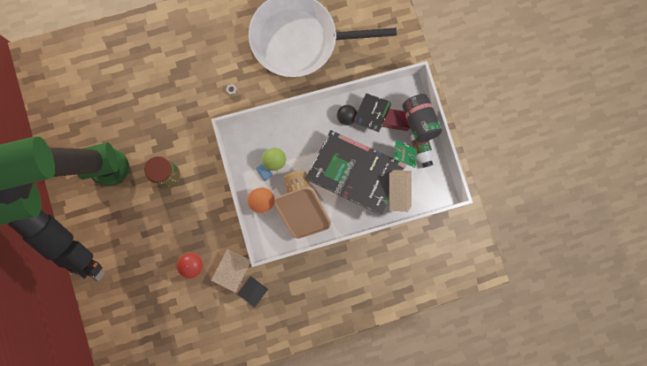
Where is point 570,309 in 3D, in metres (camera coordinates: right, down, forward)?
(1.023, 0.527, 2.169)

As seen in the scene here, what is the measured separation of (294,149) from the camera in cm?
143.6

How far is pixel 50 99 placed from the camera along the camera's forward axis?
141.4 cm

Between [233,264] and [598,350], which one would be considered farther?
[598,350]

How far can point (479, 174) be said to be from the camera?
2.214 meters

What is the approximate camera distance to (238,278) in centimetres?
136.3

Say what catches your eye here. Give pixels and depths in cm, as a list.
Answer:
- box [372, 112]: 139.3 cm
- pan [297, 34]: 147.5 cm
- bottle [423, 152]: 141.1 cm
- tile [252, 291]: 138.3 cm

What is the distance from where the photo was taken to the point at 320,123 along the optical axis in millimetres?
1450

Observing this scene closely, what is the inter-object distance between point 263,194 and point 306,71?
370 millimetres

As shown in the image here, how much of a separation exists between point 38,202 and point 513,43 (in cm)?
200.6

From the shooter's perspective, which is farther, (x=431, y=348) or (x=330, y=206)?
(x=431, y=348)

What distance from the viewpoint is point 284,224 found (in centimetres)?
141.0

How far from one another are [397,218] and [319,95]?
1.308 feet

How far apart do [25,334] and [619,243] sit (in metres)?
2.193

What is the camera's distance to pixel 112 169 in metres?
1.277

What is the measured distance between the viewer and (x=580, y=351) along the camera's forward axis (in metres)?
2.151

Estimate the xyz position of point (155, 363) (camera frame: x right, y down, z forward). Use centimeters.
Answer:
(-44.0, 47.3, 134.9)

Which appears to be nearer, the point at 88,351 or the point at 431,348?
the point at 88,351
